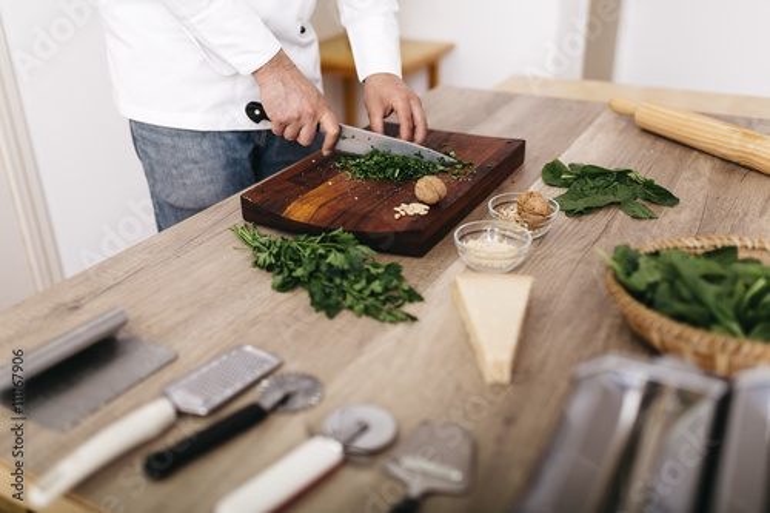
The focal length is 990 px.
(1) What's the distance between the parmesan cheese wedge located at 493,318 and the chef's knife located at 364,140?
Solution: 47.3 centimetres
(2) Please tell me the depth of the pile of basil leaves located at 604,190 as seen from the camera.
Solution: 137.1 centimetres
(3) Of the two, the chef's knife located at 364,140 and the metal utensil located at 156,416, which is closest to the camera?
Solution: The metal utensil
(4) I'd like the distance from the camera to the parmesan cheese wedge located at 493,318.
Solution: 102.8 centimetres
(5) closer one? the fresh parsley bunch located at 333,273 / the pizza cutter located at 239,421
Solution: The pizza cutter
